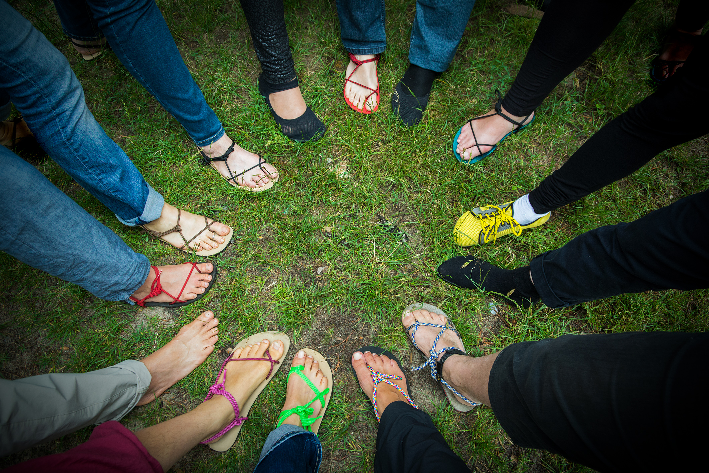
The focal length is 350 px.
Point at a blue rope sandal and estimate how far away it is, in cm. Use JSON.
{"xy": [435, 355], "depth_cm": 73.6}
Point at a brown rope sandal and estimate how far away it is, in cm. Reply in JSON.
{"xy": [190, 240], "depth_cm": 79.1}
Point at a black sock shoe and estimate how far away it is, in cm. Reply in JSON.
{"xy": [490, 279], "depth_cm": 76.9}
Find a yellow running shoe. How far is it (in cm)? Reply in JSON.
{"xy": [490, 224], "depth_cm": 80.0}
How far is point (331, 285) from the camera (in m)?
0.79
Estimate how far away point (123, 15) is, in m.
0.56
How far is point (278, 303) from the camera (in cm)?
78.2
